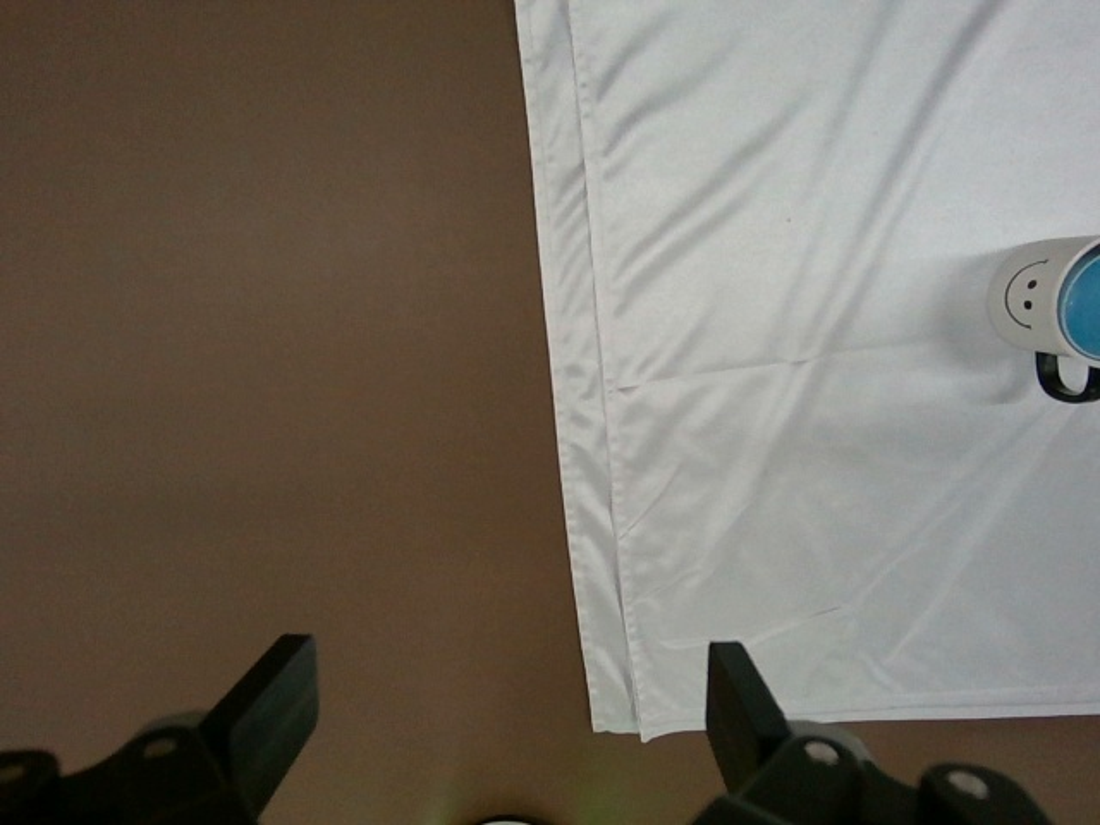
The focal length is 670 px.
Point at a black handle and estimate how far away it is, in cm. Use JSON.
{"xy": [1052, 385], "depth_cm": 52.7}
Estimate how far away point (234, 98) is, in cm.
53.1
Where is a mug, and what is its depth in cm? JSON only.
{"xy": [1044, 291], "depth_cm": 46.8}
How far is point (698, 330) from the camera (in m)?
0.555
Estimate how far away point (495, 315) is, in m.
0.561
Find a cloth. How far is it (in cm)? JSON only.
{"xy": [818, 471], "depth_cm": 57.7}
